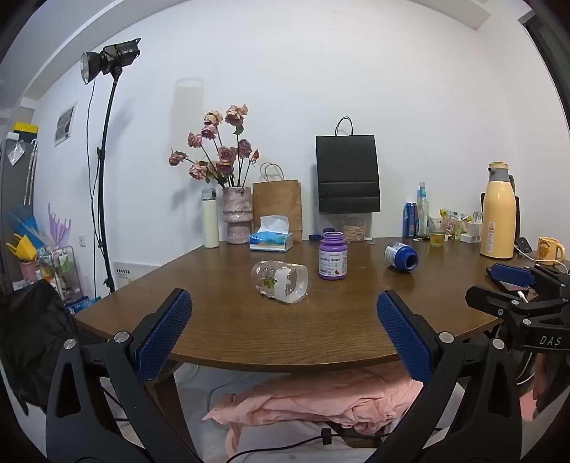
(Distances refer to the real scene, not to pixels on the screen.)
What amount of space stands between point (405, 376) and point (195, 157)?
1.15 meters

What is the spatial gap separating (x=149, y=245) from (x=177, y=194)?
34.6 cm

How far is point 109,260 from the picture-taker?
1.11 meters

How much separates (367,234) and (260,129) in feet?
2.33

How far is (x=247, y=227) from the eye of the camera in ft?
3.09

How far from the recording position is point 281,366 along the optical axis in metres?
0.21

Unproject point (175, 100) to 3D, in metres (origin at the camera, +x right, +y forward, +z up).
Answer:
(-0.603, 0.968, 0.702)

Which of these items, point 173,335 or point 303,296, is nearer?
point 173,335

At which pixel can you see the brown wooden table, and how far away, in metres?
[249, 331], 0.276 metres

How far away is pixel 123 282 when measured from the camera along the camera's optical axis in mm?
1114

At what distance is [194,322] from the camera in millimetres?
292

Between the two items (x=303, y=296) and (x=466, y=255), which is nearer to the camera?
(x=303, y=296)

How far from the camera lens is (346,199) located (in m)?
0.85

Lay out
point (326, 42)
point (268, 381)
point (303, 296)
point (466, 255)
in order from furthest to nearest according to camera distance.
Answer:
point (326, 42)
point (466, 255)
point (303, 296)
point (268, 381)

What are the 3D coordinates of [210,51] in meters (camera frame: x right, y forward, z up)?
(-0.429, 0.918, 1.021)

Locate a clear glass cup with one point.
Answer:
(280, 281)

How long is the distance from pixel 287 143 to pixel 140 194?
0.85m

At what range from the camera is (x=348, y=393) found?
26.0 cm

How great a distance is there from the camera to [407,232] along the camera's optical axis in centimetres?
94.0
